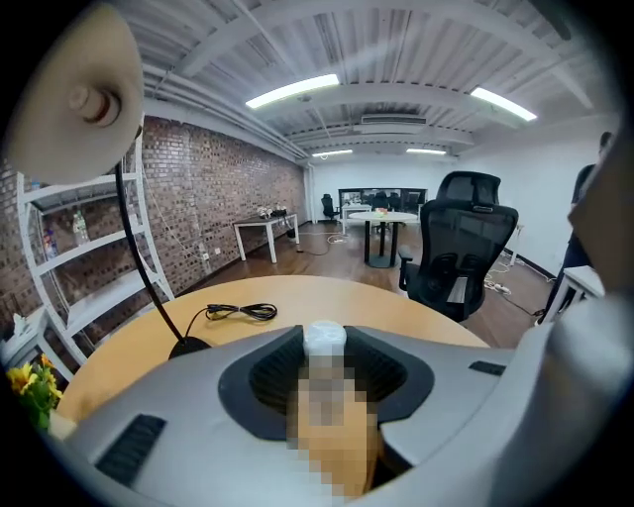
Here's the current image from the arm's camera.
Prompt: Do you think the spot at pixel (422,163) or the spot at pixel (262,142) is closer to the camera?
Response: the spot at pixel (262,142)

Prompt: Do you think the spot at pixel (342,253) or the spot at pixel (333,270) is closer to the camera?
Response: the spot at pixel (333,270)

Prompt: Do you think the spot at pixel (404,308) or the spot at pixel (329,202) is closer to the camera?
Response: the spot at pixel (404,308)

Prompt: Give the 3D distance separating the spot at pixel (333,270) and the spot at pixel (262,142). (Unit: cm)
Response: around 335 cm

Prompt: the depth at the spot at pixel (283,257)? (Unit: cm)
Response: around 274 cm

